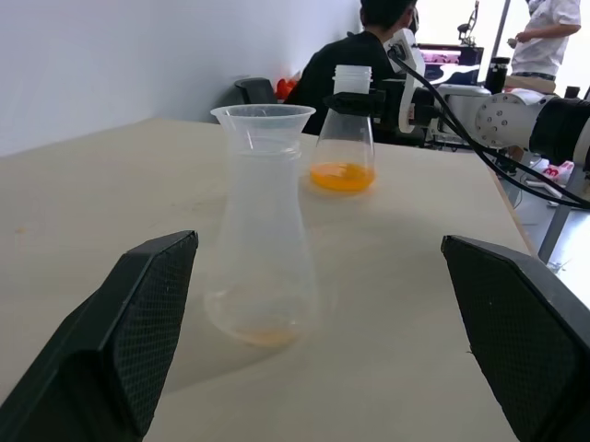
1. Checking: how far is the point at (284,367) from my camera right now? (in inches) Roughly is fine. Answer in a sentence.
From the lens, the point at (284,367) is about 9 inches away.
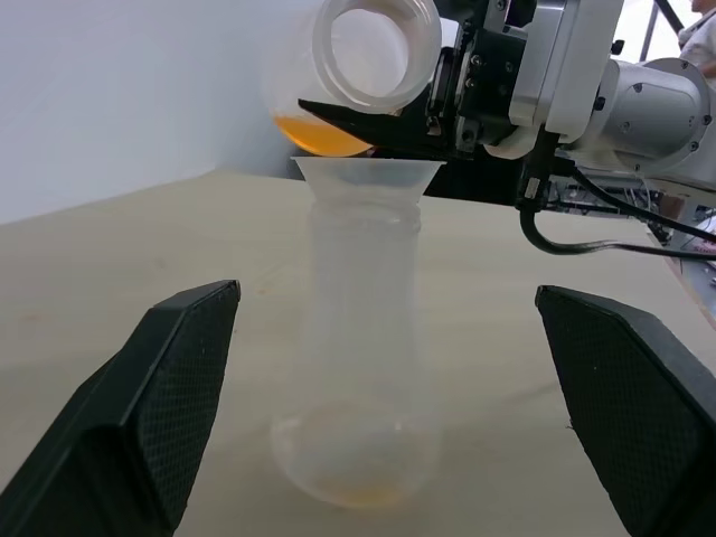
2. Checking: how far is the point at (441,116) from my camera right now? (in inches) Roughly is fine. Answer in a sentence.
From the lens, the point at (441,116) is about 8 inches away.
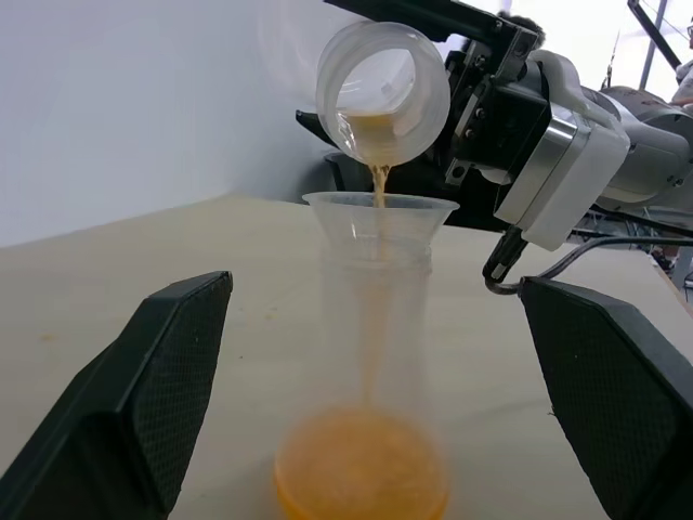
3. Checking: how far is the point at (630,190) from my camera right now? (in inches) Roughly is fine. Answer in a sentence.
From the lens, the point at (630,190) is about 9 inches away.
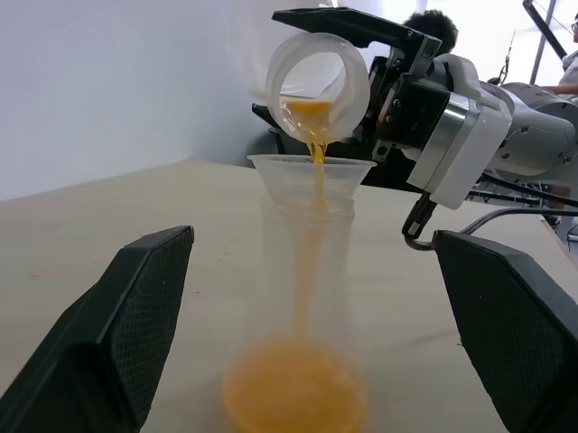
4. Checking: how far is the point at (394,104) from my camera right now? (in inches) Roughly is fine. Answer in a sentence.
From the lens, the point at (394,104) is about 7 inches away.
